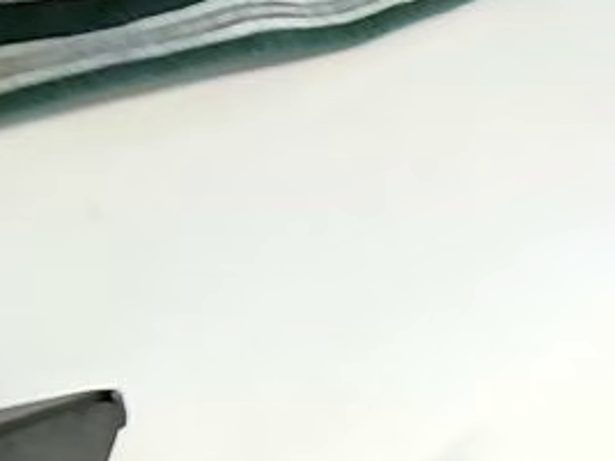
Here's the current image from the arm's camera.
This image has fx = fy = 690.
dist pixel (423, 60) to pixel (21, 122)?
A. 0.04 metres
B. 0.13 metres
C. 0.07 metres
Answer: B.
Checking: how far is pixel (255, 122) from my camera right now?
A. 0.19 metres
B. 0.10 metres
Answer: A.
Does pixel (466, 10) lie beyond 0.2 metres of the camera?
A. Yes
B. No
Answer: A.
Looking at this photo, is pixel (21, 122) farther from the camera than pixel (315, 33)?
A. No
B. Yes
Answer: A.
